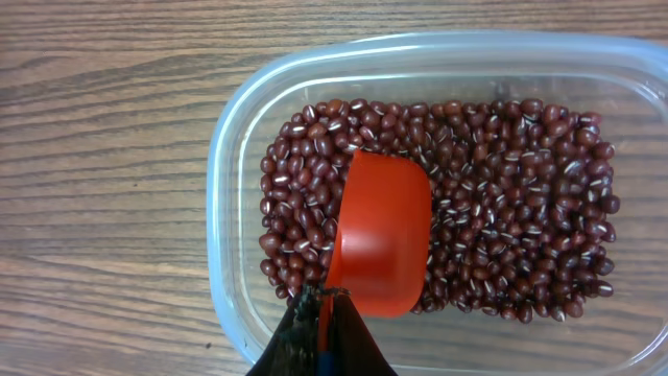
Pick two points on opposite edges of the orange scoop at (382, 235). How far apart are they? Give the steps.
Real size: about 3.4 cm
Opposite edges: (339, 227), (427, 245)
Size in pixels = sqrt((427 - 339)^2 + (245 - 227)^2) = 90 px
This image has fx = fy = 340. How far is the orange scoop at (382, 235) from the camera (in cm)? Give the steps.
Distance = focal length * real size / size in pixels = 340 * 3.4 / 90 = 12.8 cm
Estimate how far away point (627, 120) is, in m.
0.162
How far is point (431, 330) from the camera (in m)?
0.177
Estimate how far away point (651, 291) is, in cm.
16.4
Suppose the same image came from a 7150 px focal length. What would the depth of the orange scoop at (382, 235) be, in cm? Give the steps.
Distance = focal length * real size / size in pixels = 7150 * 3.4 / 90 = 270.1 cm
